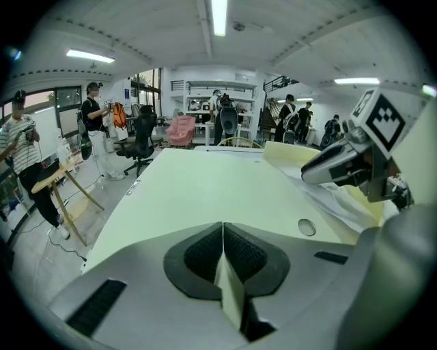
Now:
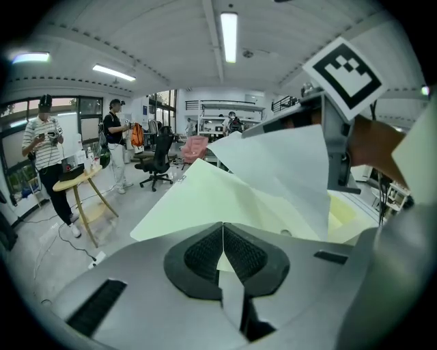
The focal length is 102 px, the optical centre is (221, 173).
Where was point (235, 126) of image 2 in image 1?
[225, 103]
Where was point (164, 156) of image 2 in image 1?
[147, 139]
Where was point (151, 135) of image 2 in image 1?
[134, 120]
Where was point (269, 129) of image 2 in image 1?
moved
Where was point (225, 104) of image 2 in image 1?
[213, 82]
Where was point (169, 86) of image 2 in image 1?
[152, 65]
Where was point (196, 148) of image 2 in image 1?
[183, 129]
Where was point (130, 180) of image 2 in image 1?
[114, 169]
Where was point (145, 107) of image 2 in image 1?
[127, 90]
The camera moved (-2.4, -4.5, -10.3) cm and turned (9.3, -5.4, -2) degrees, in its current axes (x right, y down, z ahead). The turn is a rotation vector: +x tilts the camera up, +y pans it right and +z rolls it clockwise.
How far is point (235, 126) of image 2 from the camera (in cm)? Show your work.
In image 1: (225, 103)
Lens distortion: too large to triangulate
Estimated depth ≈ 182.4 cm
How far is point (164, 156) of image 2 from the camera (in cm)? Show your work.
In image 1: (147, 139)
Lens distortion: too large to triangulate
Estimated depth ≈ 165.1 cm
